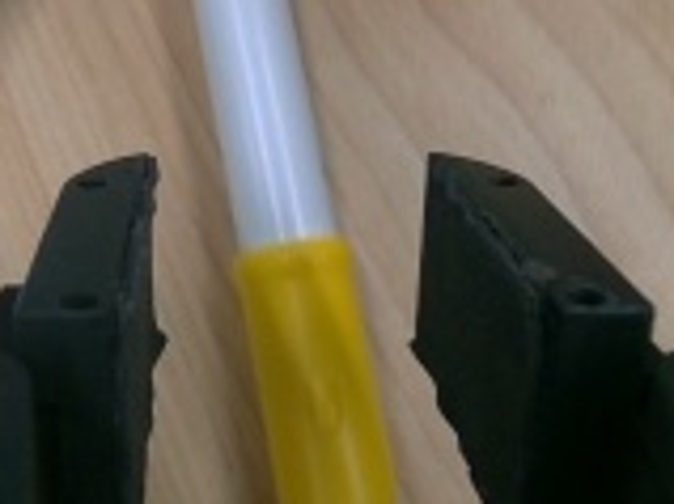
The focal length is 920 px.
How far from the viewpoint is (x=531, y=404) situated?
0.252 ft

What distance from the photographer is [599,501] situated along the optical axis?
0.263ft

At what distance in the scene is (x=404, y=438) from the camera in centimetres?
14.5

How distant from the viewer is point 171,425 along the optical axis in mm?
138

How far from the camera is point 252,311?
0.131 meters

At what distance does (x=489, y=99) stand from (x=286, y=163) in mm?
41

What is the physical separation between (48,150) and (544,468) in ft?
0.302

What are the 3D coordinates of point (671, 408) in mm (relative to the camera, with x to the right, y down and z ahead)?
(24, 11, 71)

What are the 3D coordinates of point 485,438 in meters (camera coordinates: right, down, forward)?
(0.013, 0.016, 0.086)

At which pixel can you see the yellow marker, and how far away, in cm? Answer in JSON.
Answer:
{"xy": [273, 184], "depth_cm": 13.2}

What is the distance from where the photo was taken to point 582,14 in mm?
161

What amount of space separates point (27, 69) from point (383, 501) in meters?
0.083

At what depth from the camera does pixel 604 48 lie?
16.1cm

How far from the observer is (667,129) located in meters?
0.161

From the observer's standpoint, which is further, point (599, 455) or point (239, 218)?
point (239, 218)

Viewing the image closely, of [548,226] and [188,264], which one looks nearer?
[548,226]

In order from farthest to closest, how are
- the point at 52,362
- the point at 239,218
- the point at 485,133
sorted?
the point at 485,133 → the point at 239,218 → the point at 52,362

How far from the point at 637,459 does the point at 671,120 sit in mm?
98
